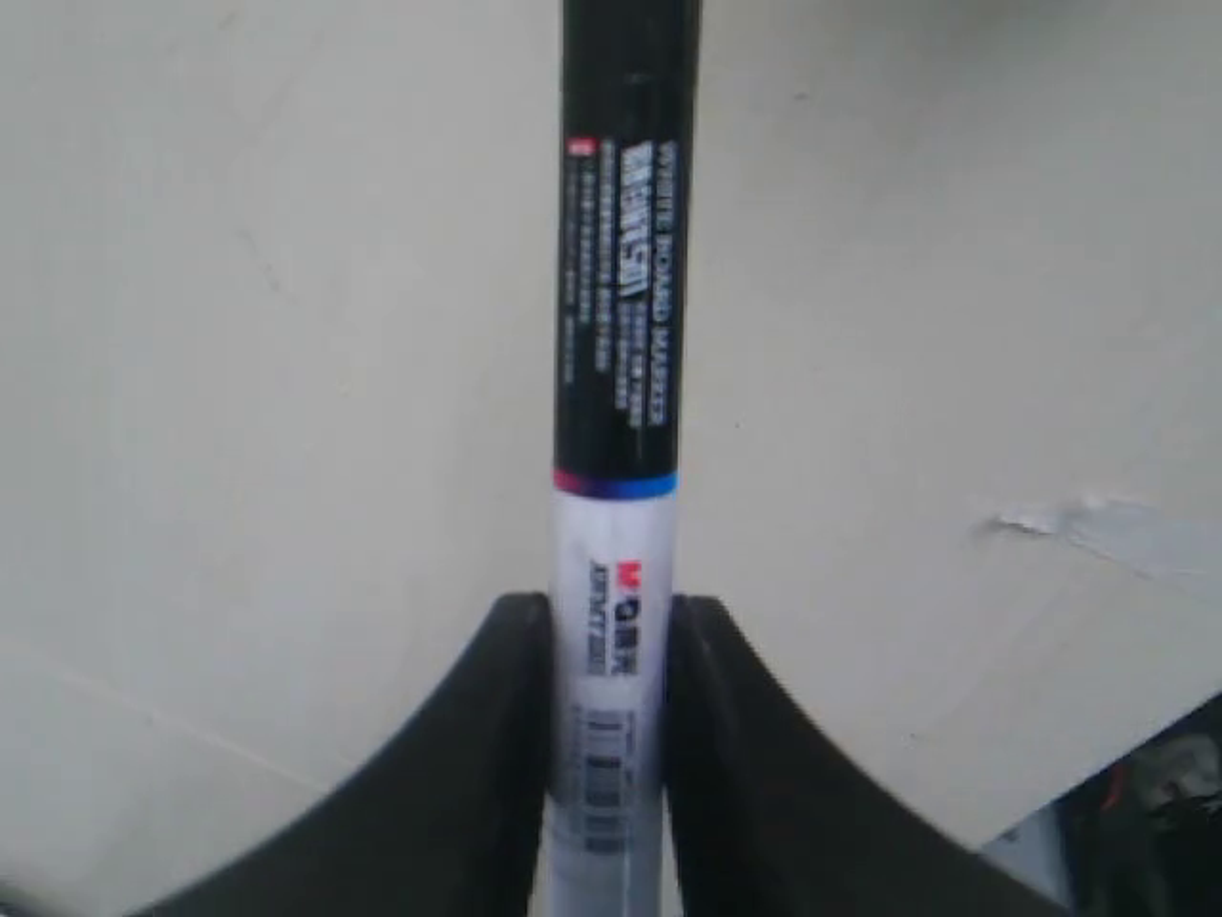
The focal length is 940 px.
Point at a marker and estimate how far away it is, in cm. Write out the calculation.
Location: (615, 344)
Edge pixels: (554, 457), (678, 459)
Apparent size = sqrt((678 - 554)**2 + (459 - 457)**2) = 124 px
Physical size ~ 1.3 cm
Depth = focal length * physical size / apparent size = 940 * 1.3 / 124 = 9.9 cm
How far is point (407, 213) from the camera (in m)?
0.223
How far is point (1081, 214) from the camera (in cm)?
18.3
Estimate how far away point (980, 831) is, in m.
0.314
